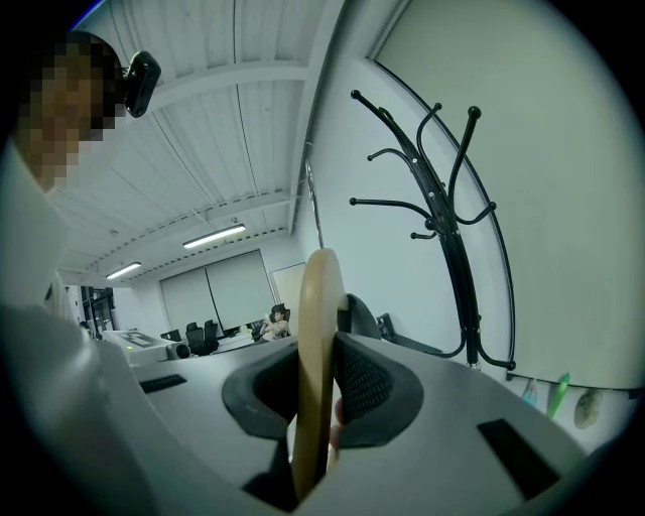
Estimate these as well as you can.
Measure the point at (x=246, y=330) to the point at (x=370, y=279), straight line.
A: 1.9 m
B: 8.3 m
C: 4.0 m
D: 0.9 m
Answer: C
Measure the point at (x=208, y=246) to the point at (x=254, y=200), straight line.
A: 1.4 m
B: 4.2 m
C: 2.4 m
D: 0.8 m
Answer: C
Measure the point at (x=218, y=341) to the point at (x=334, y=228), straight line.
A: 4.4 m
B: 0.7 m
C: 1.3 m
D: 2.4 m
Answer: A
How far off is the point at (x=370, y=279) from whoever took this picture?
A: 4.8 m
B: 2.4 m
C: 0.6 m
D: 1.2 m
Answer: D
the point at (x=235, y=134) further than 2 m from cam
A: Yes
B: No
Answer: B
